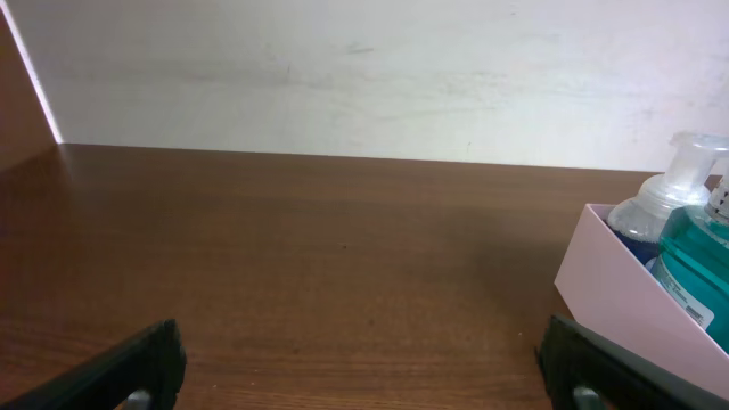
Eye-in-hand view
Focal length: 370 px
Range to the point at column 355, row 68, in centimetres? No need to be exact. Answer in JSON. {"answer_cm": 56}
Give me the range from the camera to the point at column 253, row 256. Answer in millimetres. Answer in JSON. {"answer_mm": 393}
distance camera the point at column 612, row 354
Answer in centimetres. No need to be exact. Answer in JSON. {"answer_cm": 7}
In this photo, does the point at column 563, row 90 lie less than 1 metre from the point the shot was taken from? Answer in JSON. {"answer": true}
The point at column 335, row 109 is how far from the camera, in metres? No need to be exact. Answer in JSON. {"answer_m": 0.59}
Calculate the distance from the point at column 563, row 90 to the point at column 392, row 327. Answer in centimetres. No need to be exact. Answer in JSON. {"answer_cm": 46}
